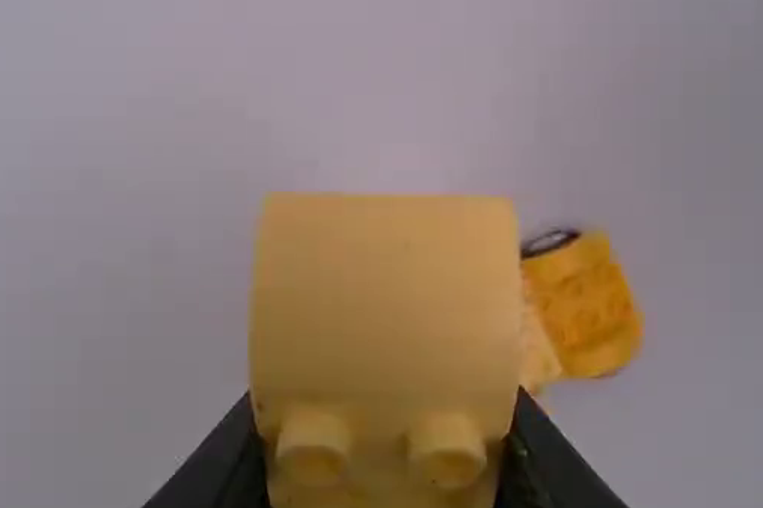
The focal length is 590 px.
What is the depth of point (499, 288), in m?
0.070
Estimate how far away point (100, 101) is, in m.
0.261
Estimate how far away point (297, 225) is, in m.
0.071
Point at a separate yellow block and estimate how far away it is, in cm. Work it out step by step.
Position in the image: (389, 308)
Edges: (251, 371), (523, 376)
Apparent size = √((523 − 251)² + (376 − 371)²) = 272 px
Real size ≈ 3.3 cm
Depth = focal length × real size / apparent size = 590 × 3.3 / 272 = 7.2 cm
